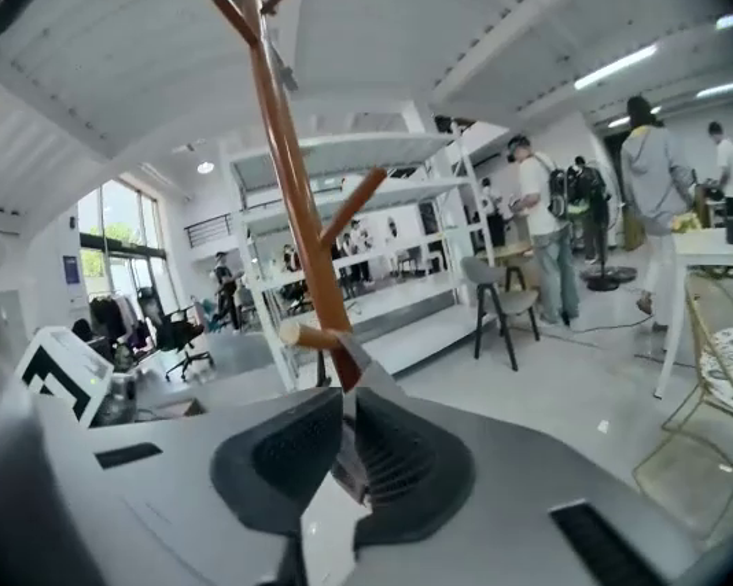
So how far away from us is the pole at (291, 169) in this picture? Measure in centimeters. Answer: I'd estimate 18.5cm.
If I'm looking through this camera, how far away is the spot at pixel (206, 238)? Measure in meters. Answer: The depth is 6.064m.
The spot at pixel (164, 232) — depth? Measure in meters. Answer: Somewhere near 4.679m.
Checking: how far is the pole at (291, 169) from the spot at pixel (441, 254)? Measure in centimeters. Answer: ~470.7cm
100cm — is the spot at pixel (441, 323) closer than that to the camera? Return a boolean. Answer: False
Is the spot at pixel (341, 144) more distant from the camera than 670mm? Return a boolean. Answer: True
